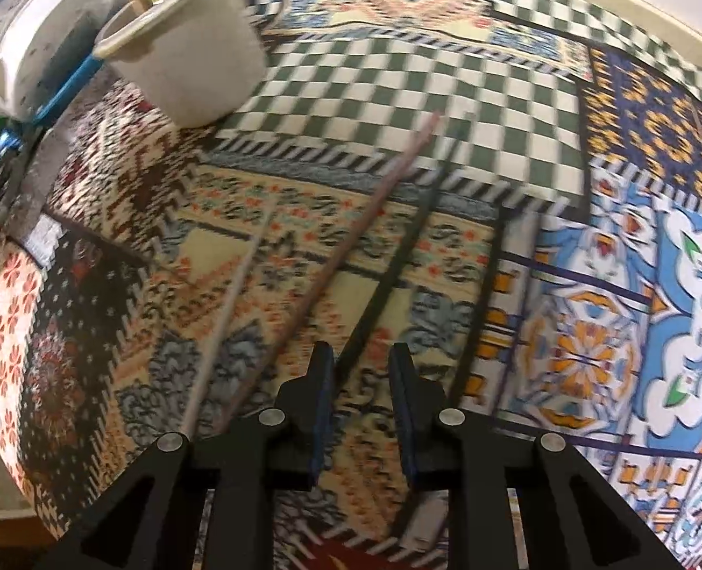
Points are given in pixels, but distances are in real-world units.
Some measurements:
distance from pixel (154, 118) to pixel (437, 145)? About 0.22 m
which one closer to camera, pixel (173, 165) or pixel (360, 170)? Pixel (360, 170)
What is the distance between the camera and pixel (154, 118)? About 0.21 m
What is the distance between pixel (360, 170) and pixel (579, 179), measured point to point? About 0.11 m
Distance of pixel (579, 179) from the lens? About 0.13 m
How much distance lies between pixel (173, 165) and pixel (605, 425), point to point? About 0.28 m
